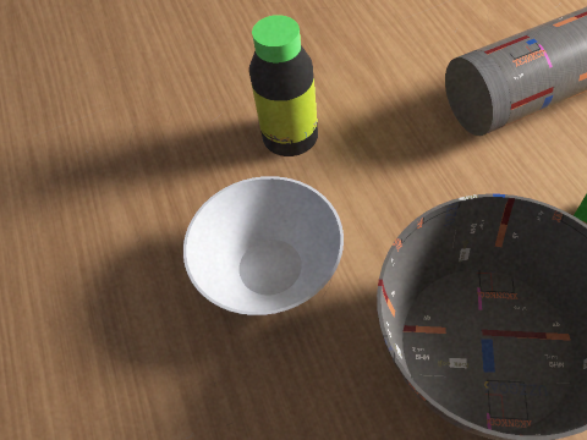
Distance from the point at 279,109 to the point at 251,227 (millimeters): 83
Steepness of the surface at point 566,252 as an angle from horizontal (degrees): 76
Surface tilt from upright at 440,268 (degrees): 18
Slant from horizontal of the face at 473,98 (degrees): 90
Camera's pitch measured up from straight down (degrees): 33
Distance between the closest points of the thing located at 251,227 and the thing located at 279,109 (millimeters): 46
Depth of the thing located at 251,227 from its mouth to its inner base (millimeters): 34
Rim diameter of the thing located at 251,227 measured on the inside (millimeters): 95
